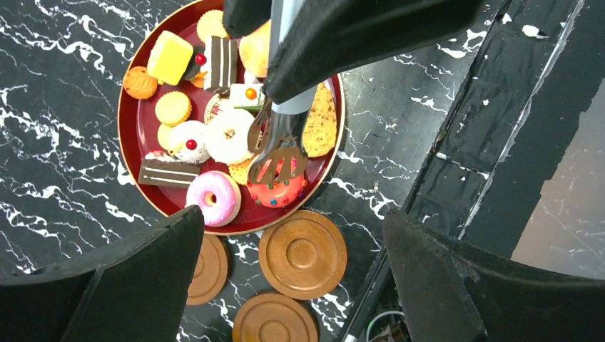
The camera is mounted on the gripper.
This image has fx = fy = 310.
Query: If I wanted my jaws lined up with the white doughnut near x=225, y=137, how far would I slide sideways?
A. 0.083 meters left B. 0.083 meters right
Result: A
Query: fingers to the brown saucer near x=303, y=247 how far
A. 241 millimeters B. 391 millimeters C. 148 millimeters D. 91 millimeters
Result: A
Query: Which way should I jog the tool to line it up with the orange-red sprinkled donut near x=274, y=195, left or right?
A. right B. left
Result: B
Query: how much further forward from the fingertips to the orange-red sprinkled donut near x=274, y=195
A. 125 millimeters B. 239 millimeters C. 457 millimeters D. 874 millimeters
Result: A
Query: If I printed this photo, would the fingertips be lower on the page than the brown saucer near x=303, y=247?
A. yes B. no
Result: B
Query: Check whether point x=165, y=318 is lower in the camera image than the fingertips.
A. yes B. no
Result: A
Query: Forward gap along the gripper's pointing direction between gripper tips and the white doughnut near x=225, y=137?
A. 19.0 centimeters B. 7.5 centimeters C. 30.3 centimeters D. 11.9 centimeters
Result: A
